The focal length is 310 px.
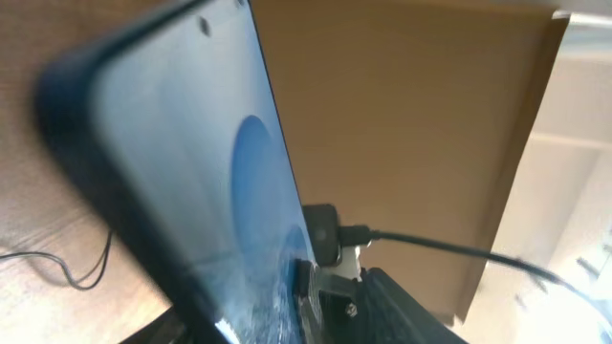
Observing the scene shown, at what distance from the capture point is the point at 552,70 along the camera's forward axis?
0.699 m

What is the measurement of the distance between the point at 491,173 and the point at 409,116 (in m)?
0.256

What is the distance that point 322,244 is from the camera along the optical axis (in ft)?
0.716

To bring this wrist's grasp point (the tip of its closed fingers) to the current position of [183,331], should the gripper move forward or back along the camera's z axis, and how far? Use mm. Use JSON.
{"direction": "back", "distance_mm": 35}

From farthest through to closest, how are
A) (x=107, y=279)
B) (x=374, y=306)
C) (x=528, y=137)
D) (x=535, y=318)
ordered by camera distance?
(x=535, y=318) → (x=528, y=137) → (x=107, y=279) → (x=374, y=306)

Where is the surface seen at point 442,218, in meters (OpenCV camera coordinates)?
(0.365, 0.123, 0.834)

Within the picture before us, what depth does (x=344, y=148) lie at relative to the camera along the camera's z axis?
819mm

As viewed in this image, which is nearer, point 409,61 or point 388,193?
point 409,61

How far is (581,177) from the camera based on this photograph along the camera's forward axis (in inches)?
90.91

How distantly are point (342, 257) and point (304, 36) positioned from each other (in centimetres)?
66.3

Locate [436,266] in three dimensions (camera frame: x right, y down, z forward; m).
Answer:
(0.370, 0.267, 0.882)

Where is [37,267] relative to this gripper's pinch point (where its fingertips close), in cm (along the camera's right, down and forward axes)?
(-32.2, 8.0, 27.3)

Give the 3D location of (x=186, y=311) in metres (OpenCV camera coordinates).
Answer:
(-0.024, 0.027, 0.061)

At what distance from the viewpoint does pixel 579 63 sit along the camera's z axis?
1.726 m

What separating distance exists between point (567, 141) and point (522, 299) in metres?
1.377

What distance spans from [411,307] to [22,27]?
435 millimetres

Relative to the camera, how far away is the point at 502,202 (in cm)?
78.2

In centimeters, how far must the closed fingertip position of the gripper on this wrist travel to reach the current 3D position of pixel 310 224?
12.9

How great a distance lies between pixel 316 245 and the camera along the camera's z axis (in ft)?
0.717

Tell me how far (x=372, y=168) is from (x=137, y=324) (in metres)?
0.636

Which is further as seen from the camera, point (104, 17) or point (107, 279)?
point (107, 279)

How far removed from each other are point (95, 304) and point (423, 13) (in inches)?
33.46

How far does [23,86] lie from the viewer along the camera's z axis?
322 millimetres

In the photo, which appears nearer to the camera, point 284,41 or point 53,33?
point 53,33

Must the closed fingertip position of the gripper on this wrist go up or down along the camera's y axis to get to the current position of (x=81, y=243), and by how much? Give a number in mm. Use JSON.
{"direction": "down", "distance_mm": 66}

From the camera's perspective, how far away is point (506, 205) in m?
0.781

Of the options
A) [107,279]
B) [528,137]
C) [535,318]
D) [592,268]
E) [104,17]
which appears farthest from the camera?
[535,318]
